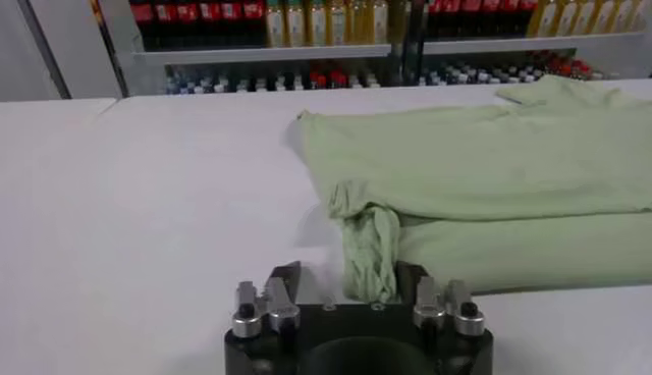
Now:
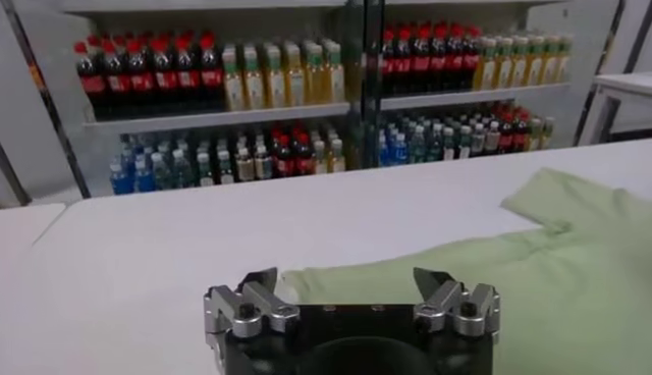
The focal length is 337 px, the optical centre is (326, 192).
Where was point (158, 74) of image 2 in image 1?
[202, 5]
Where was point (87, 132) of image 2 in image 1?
[136, 62]
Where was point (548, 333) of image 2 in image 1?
[558, 216]
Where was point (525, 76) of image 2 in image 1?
[591, 23]
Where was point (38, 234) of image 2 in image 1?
[94, 119]
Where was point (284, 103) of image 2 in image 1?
[325, 41]
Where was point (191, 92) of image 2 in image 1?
[233, 25]
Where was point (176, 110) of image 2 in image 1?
[219, 44]
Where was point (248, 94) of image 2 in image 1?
[288, 29]
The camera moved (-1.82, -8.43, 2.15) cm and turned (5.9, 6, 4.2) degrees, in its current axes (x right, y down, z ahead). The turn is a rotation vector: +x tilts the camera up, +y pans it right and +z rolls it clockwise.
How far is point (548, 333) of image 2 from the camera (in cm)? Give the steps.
In image 1: (558, 216)
Lens distortion: small
With the camera's turn undone = (558, 216) rotated by (-5.9, -6, -4.2) degrees = (514, 234)
Disparity in y = 234 - 333 = -99 px
Pixels from centre = 234 - 192 = 42 px
Depth = (focal length * move down - pixels from centre * move ahead) / disparity = (337 * (-8.43) - 42 * 2.15) / (-99) = (-2840.91 - 90.3) / (-99) = -2931.21 / (-99) = 29.6 cm
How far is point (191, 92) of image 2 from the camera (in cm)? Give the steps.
In image 1: (233, 25)
Lens distortion: small
With the camera's turn undone = (233, 25) rotated by (-5.9, -6, -4.2) degrees = (188, 69)
Disparity in y = 69 - 92 = -23 px
Pixels from centre = 69 - 192 = -123 px
Depth = (focal length * move down - pixels from centre * move ahead) / disparity = (337 * (-8.43) - (-123) * 2.15) / (-23) = (-2840.91 - (-264.45)) / (-23) = -2576.46 / (-23) = 112.0 cm
